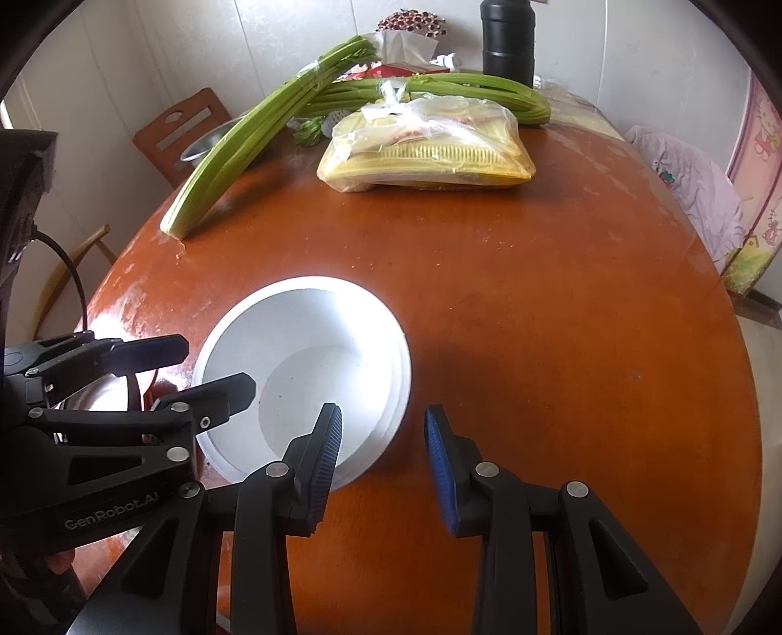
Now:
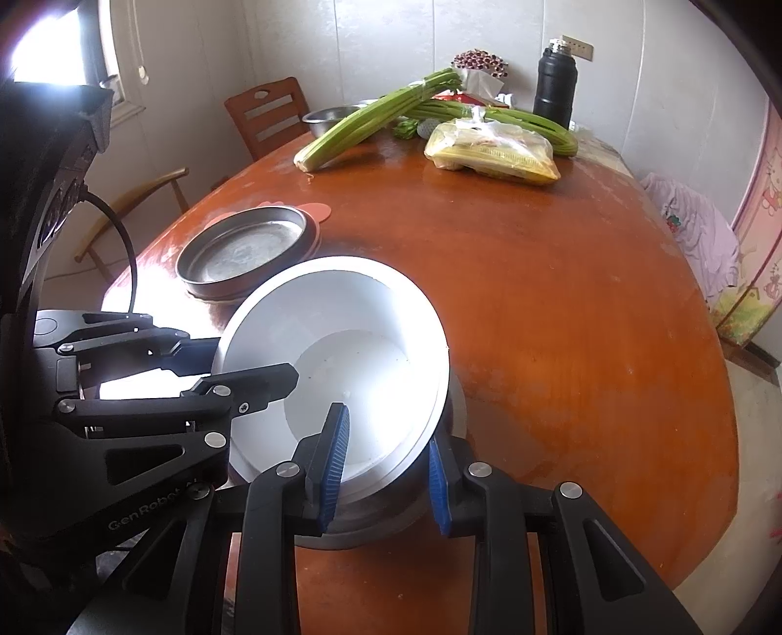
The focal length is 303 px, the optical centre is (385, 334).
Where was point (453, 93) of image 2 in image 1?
[366, 68]
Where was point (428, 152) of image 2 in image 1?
[321, 173]
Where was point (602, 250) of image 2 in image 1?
[614, 310]
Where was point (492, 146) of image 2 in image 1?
[418, 141]
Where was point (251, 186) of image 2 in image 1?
[130, 271]
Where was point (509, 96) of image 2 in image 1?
[450, 57]
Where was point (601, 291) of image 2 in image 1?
[610, 420]
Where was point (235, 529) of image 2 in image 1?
on the gripper
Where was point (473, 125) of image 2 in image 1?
[389, 109]
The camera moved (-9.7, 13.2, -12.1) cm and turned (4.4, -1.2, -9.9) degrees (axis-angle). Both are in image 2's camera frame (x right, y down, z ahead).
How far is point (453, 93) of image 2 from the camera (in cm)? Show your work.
Same point in image 1: (366, 68)
Lens distortion: too large to triangulate
Estimated depth ≈ 49.0 cm
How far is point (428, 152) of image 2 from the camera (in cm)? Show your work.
Same point in image 1: (321, 173)
Lens distortion: too large to triangulate
Estimated depth ≈ 40.1 cm
